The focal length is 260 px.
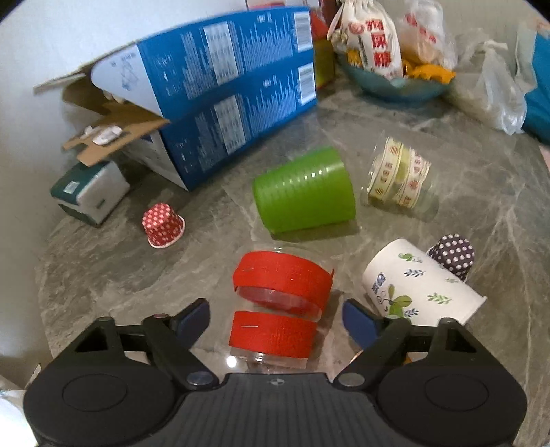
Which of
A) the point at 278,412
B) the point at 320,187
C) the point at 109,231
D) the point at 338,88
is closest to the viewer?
the point at 278,412

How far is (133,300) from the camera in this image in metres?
0.236

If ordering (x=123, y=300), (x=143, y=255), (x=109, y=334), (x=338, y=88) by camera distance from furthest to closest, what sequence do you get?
(x=338, y=88)
(x=143, y=255)
(x=123, y=300)
(x=109, y=334)

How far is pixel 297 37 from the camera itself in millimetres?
311

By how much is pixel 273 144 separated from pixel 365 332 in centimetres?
31.4

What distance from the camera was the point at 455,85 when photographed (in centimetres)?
35.8

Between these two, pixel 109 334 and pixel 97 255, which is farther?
pixel 97 255

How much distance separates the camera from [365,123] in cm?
37.0

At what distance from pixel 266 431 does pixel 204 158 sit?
318 millimetres

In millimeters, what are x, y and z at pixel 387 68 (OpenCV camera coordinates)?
(193, -299, 331)

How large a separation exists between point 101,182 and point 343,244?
331 mm

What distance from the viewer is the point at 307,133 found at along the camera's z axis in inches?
14.56

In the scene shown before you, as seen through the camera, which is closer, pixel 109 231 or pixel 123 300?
pixel 123 300

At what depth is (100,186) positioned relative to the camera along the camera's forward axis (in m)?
0.300

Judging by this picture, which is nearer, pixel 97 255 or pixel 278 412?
pixel 278 412

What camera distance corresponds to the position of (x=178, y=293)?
0.768 ft

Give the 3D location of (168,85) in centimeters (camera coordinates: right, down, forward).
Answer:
(-10.8, -16.3, 21.1)

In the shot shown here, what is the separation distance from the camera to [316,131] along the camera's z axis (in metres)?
0.369

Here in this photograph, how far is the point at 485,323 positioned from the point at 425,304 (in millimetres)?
109

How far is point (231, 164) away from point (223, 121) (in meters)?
0.065

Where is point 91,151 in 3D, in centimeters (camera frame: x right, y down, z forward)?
(-20.5, -10.4, 22.1)

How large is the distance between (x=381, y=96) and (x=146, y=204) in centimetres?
45.4

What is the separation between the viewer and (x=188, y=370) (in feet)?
0.205
